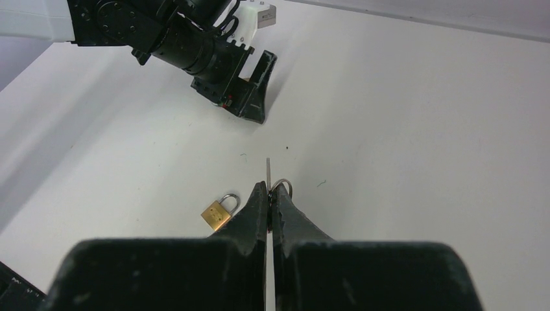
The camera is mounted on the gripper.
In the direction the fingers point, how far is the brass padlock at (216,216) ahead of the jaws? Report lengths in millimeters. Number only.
108
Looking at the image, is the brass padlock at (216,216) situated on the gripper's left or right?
left
